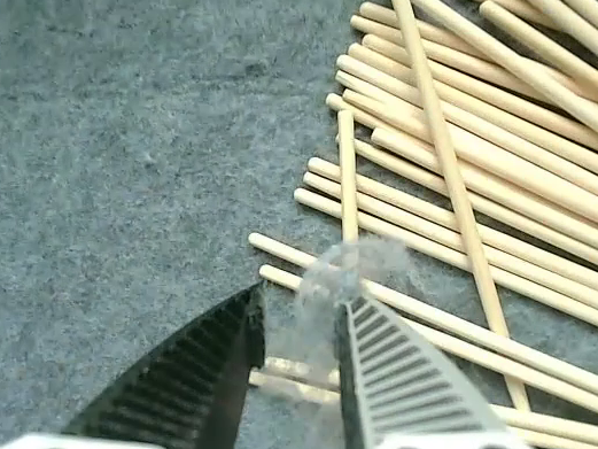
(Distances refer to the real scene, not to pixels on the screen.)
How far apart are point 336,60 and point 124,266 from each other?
125 mm

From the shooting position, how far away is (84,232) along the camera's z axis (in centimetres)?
23.1

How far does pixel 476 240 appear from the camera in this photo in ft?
0.596

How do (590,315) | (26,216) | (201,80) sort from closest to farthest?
(590,315), (201,80), (26,216)

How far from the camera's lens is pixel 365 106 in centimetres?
19.1

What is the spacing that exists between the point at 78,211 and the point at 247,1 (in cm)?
11.8

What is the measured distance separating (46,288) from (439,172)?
0.589 ft

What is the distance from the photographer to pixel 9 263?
9.48 inches

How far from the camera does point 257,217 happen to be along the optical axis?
210 mm

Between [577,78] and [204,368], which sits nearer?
[204,368]

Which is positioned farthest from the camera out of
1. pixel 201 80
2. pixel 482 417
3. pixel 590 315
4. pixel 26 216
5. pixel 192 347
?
pixel 26 216

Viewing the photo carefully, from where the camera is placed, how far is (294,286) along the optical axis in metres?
0.199

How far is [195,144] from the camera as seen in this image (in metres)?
0.217

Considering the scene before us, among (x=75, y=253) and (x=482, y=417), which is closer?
(x=482, y=417)

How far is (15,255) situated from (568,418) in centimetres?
23.8

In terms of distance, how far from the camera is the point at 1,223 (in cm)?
24.2

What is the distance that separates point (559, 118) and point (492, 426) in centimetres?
13.1

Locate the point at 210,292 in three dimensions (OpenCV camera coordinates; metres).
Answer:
(-0.037, 0.028, 0.215)

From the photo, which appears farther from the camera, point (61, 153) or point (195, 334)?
point (61, 153)

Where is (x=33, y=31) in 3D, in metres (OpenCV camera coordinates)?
(-0.124, -0.090, 0.239)

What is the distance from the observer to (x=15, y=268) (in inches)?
9.46

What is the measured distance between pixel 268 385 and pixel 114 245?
9.0cm

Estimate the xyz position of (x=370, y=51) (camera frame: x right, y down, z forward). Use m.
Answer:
(0.026, -0.065, 0.193)
